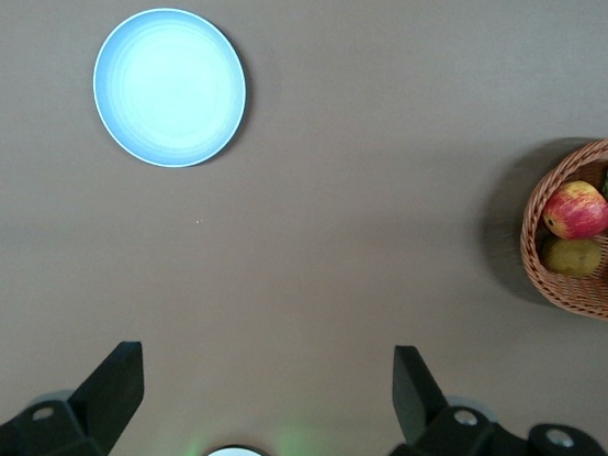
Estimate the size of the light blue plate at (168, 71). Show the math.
Physical size ≈ 19.9 cm
Edges: (169, 9), (169, 166)
Size in the image = 166 − 9 = 157 px
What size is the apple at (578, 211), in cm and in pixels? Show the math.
Physical size ≈ 6.9 cm
Edges: (556, 234), (598, 191)
Size in the image = √((598 − 556)² + (234 − 191)²) = 60 px
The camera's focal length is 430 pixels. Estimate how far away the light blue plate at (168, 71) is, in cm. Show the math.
Distance from the camera = focal length × physical size / size in the image = 430 × 19.9 / 157 = 54.5 cm
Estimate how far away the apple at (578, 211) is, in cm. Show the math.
Distance from the camera = focal length × physical size / size in the image = 430 × 6.9 / 60 = 49.5 cm
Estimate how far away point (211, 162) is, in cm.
59.3
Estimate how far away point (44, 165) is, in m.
0.600
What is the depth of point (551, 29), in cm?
54.3
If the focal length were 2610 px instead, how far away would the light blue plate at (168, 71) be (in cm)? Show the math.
Distance from the camera = focal length × physical size / size in the image = 2610 × 19.9 / 157 = 330.8 cm
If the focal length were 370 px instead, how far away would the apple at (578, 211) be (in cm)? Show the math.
Distance from the camera = focal length × physical size / size in the image = 370 × 6.9 / 60 = 42.5 cm
